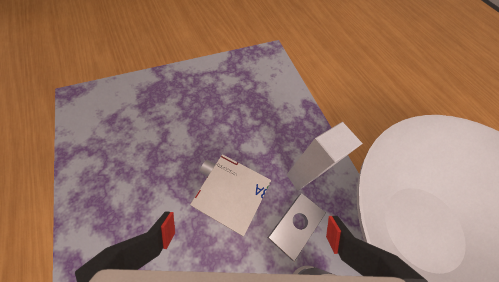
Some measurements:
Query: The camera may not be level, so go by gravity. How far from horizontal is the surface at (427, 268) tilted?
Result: 2°
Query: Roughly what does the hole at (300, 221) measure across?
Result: 1.8 cm
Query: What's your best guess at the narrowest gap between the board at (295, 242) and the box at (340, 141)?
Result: 0.4 cm
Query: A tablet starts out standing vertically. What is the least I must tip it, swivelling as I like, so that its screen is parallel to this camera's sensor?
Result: 65°
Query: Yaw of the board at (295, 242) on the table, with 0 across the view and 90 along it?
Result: 49°
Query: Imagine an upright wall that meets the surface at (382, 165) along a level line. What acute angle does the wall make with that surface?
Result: 47°
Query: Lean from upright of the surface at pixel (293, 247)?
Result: 90°
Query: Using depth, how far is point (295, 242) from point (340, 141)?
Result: 12.9 cm
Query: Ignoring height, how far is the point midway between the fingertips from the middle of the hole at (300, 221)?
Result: 6.5 cm
